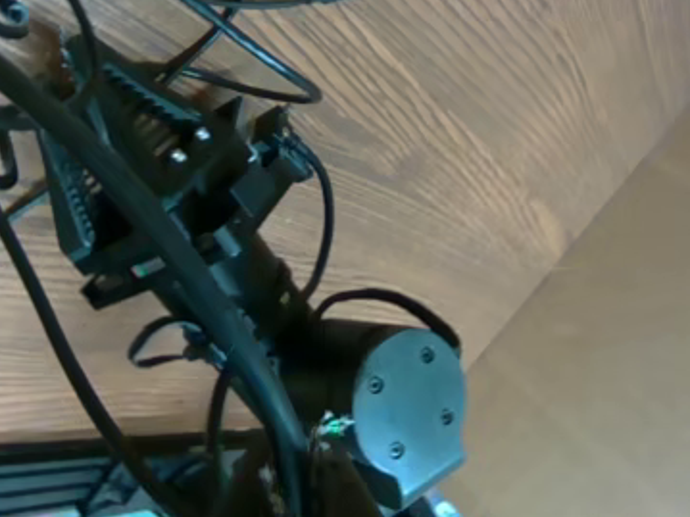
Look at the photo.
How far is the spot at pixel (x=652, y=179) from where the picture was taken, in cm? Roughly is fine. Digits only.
94
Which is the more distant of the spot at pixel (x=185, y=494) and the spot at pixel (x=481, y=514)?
spot at pixel (x=481, y=514)
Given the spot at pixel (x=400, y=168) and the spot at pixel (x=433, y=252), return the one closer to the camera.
spot at pixel (x=400, y=168)
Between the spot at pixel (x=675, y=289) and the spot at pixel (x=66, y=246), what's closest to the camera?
spot at pixel (x=66, y=246)
